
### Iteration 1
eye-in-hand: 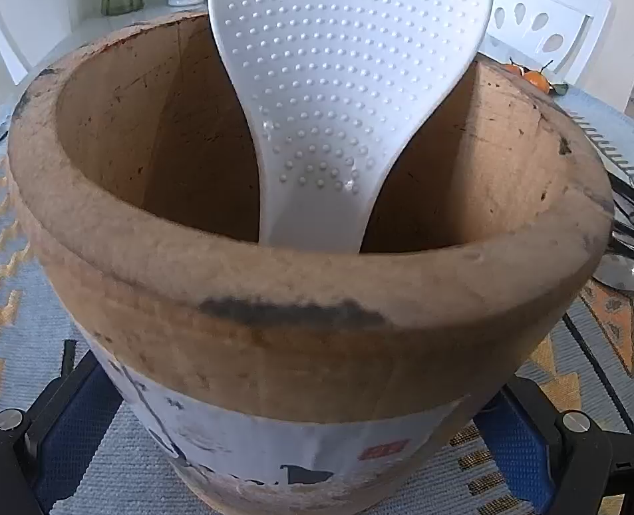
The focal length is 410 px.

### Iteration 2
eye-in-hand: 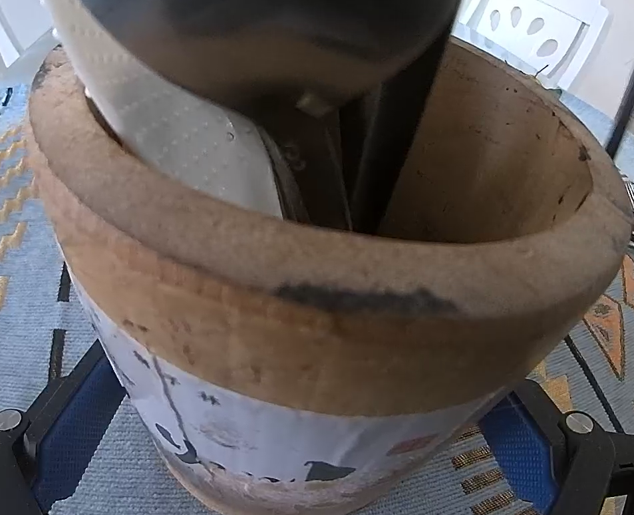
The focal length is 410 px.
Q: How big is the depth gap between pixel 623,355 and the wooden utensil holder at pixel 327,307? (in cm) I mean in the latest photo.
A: 14.0 centimetres
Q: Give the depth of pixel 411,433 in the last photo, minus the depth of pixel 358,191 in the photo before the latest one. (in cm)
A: -4.0 centimetres
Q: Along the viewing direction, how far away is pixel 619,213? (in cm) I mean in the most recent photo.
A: 4.5 centimetres
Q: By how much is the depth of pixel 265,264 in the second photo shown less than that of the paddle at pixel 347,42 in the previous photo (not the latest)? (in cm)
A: 4.4 centimetres
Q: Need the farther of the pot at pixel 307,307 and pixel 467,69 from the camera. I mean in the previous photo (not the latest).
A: pixel 467,69
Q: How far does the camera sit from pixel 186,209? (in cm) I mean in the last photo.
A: 3.4 centimetres
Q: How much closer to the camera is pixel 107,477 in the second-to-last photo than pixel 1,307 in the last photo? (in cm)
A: 2.9 centimetres
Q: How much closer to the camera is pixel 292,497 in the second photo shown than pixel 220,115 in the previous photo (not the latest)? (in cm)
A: 2.5 centimetres
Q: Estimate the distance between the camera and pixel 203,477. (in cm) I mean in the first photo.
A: 7.6 centimetres
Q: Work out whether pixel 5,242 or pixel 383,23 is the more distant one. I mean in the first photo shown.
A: pixel 5,242
